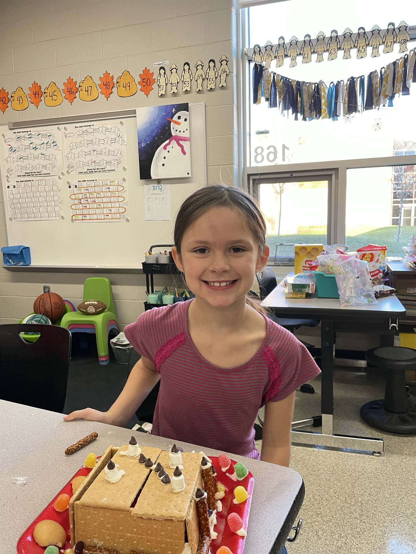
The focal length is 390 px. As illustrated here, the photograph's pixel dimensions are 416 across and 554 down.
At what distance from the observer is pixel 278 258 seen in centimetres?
336

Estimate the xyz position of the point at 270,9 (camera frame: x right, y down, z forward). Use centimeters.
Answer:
(50, -215, 314)

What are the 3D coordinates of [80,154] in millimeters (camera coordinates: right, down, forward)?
(-1120, -1079, 3447)

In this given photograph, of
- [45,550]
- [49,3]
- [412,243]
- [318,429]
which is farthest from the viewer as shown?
[49,3]

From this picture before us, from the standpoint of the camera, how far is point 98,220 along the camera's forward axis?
351 centimetres

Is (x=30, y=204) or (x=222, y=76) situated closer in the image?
(x=222, y=76)

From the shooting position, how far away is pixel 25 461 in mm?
756

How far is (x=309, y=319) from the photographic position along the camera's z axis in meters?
2.38

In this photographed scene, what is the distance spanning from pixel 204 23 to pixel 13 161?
6.85 feet

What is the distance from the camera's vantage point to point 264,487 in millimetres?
669

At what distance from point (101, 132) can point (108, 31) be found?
0.81 meters

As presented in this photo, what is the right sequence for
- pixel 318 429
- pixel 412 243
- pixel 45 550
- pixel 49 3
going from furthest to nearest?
pixel 49 3 > pixel 412 243 > pixel 318 429 > pixel 45 550

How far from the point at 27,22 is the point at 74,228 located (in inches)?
73.1

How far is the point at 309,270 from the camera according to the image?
2467 millimetres

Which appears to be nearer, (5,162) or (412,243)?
(412,243)

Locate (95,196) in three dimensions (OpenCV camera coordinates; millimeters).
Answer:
(-1003, -718, 3482)

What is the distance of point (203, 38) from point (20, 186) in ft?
6.87

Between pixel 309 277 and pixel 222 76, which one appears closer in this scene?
pixel 309 277

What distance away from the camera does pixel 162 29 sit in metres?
3.12

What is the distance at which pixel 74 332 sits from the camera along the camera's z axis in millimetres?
3434

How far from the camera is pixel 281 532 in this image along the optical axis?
58cm

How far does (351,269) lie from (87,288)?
7.78ft

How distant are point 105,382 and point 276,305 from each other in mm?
1486
